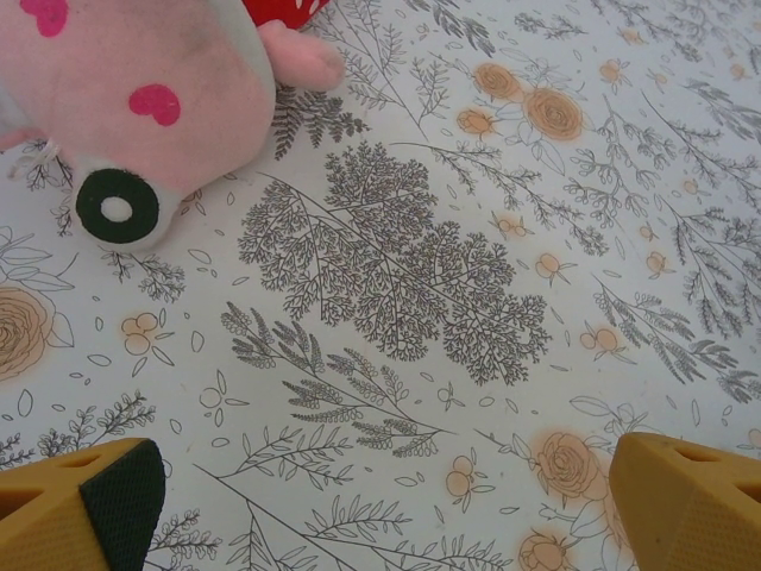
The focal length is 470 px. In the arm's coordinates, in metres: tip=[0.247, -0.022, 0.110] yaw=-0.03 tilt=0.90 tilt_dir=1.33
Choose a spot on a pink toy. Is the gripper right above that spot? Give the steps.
Pink toy: pixel (149, 92)
Where the gripper would land: (321, 480)
Error right in the picture ≈ -0.072 m
Error up in the picture ≈ 0.117 m
Picture right, in the arm's axes = (cos(yaw), sin(yaw)) = (cos(-0.03), sin(-0.03)) = (1.000, -0.030)
Picture up, in the arm's axes = (-sin(yaw), cos(yaw)) = (0.030, 1.000)
Move = error right * picture right + error up * picture up = -0.072 * (1.000, -0.030) + 0.117 * (0.030, 1.000) = (-0.068, 0.119) m
New position = tip + move = (0.247, -0.022) + (-0.068, 0.119) = (0.179, 0.097) m
Length of the move = sqrt((-0.068)^2 + 0.119^2) = 0.137 m
Lined up (within 0.02 m)? 0.137 >= 0.02, so no
